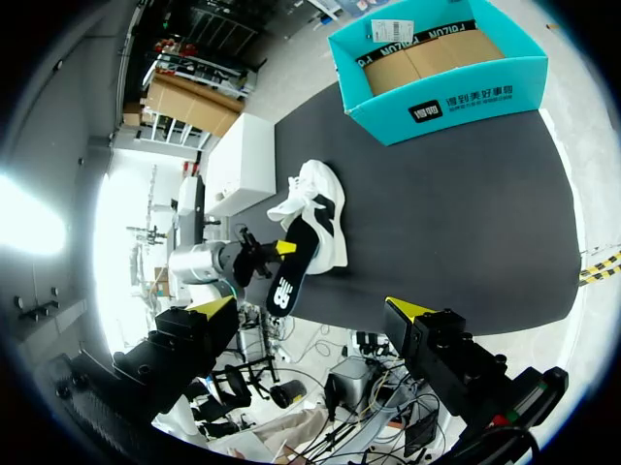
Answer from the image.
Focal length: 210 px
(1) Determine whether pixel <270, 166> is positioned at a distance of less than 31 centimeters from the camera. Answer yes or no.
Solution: No.
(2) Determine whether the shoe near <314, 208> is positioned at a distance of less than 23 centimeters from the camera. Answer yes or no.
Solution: No.
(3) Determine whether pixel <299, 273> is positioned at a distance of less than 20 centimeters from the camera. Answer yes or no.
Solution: No.
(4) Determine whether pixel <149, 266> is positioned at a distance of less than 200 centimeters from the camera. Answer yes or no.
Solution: No.
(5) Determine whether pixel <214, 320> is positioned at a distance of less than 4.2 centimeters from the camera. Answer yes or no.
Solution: No.
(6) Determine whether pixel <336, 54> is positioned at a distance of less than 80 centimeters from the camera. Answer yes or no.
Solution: Yes.
